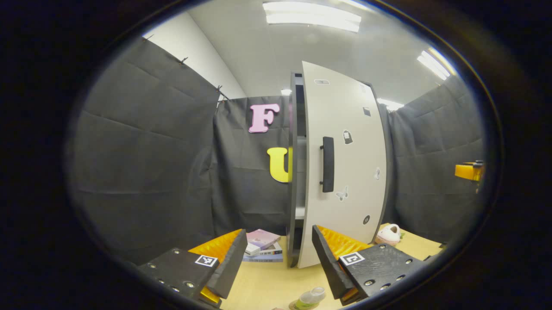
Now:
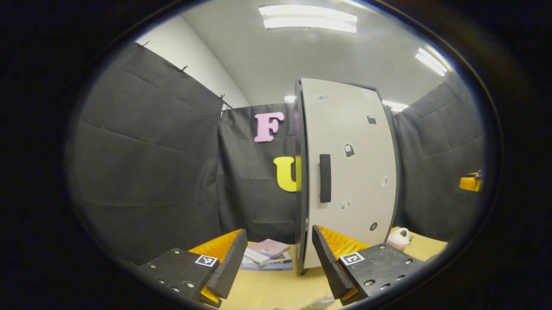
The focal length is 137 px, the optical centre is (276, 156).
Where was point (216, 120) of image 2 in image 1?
[212, 110]
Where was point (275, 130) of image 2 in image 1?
[270, 121]
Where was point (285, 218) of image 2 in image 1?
[276, 209]
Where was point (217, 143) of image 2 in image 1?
[212, 132]
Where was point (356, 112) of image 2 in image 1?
[353, 102]
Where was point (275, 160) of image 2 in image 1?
[269, 150]
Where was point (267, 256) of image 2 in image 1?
[257, 246]
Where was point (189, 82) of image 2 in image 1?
[188, 73]
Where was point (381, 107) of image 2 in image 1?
[375, 103]
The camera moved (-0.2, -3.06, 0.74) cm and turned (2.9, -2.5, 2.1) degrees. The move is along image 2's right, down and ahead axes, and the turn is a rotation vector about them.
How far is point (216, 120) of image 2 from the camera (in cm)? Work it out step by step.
Same point in image 1: (212, 110)
Lens distortion: too large to triangulate
Estimated depth ≈ 125.2 cm
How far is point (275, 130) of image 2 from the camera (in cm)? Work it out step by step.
Same point in image 1: (270, 121)
Lens distortion: too large to triangulate
Estimated depth ≈ 127.9 cm
